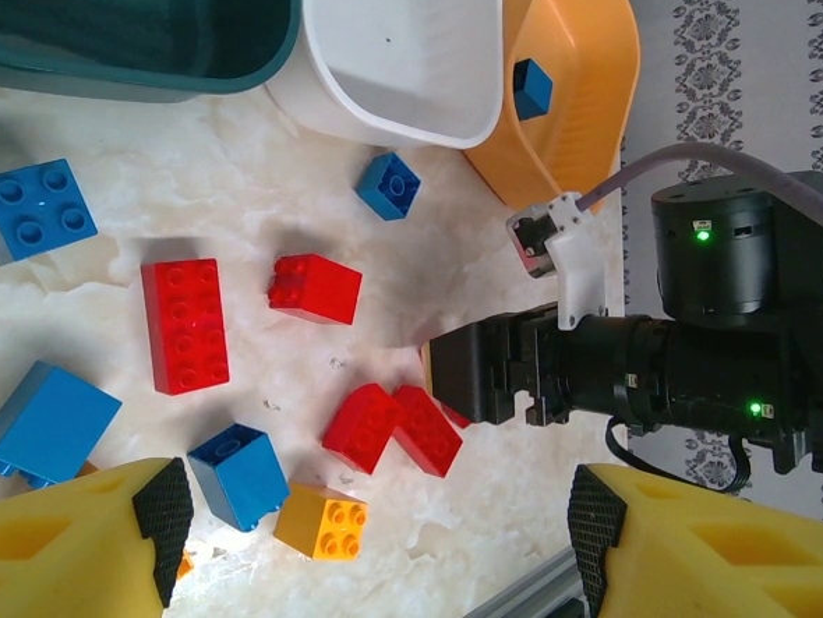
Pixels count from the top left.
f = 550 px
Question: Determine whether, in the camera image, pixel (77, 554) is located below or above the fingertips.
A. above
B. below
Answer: B

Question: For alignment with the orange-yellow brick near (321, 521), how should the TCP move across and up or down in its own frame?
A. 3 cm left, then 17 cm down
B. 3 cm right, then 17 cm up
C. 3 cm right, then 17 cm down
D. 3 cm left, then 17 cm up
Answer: A

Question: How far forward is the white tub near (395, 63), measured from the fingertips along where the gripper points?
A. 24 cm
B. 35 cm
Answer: B

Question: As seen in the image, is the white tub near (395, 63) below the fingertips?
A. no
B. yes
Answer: A

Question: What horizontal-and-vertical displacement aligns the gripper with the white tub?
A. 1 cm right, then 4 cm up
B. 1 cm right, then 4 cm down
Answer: A

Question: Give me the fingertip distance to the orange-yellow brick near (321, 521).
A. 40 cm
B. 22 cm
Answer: B

